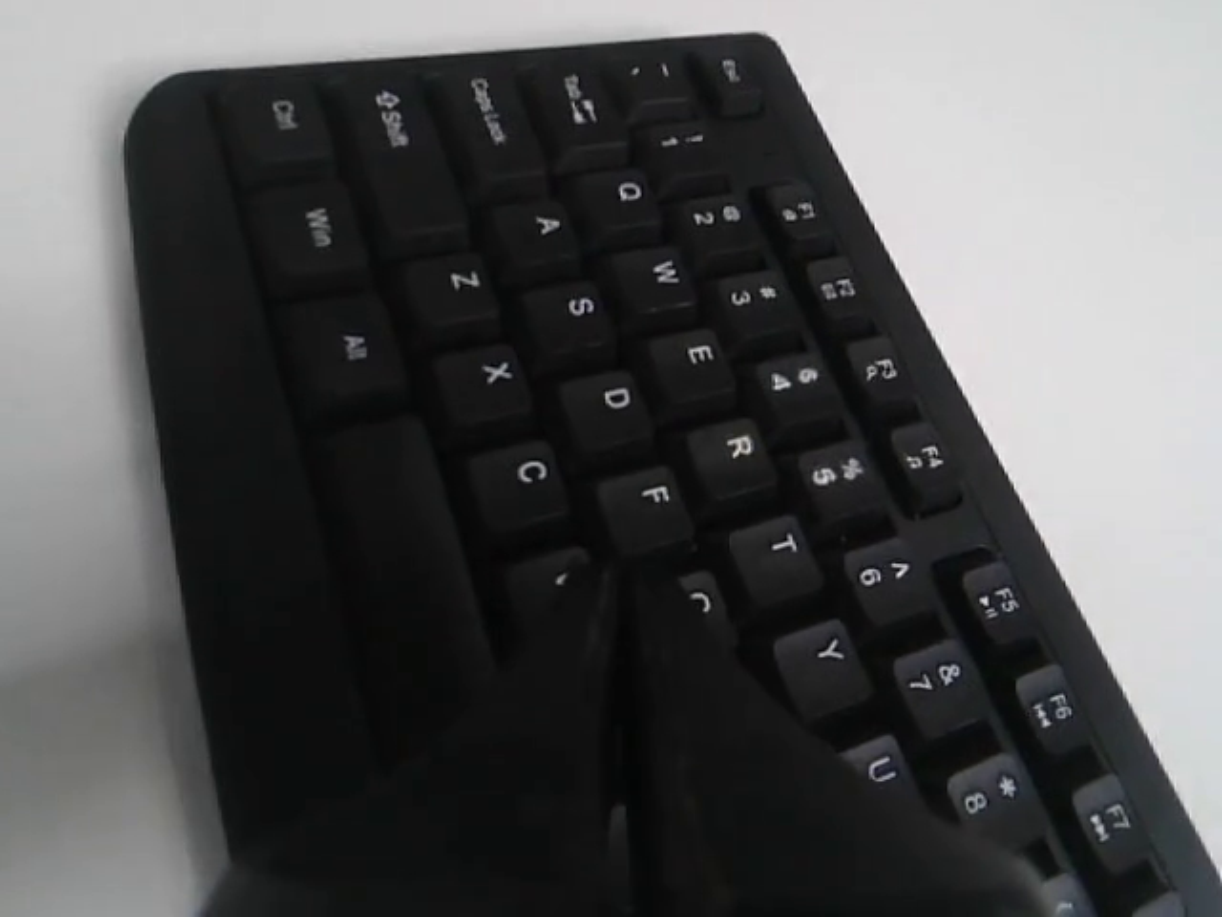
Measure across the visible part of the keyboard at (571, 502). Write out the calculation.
Actual size ≈ 14.9 cm
Edge pixels: (173, 531), (1003, 472)
Size in pixels = √((1003 − 173)² + (531 − 472)²) = 832 px
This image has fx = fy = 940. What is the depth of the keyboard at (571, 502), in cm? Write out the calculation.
Distance from the camera = focal length × actual size / size in pixels = 940 × 14.9 / 832 = 16.8 cm
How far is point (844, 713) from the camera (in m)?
0.151
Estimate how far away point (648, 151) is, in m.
0.191
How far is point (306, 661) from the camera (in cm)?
13.7
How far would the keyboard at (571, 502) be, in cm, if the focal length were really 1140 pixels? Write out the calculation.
Distance from the camera = focal length × actual size / size in pixels = 1140 × 14.9 / 832 = 20.4 cm
